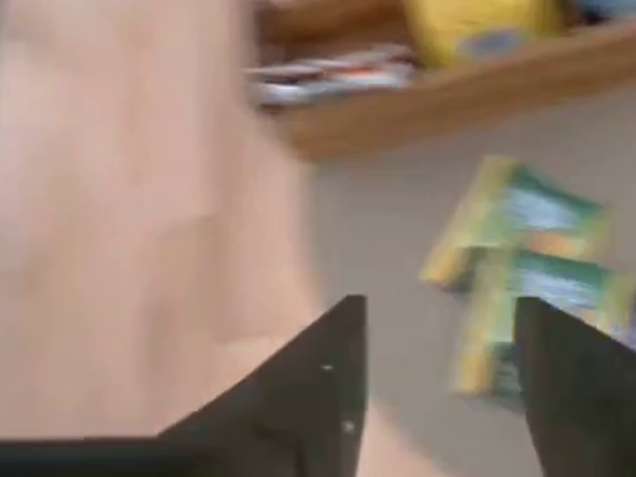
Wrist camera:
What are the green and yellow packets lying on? They are lying on a grey-tan surface with a curved edge.
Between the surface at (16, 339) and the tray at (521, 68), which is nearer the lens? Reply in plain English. Of the tray at (521, 68) and the surface at (16, 339), the one in front from the camera's view is the tray at (521, 68).
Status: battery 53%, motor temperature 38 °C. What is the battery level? 53%
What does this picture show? A blurry view from a gripper shows green and yellow packets on a grey-tan surface, near a wooden box with items in it, with a light wooden surface to the left.
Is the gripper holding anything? No, the gripper's fingers are open and don't appear to be holding anything.
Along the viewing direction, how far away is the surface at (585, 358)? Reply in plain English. The camera sees the surface at (585, 358) at a depth of 7.4 cm.
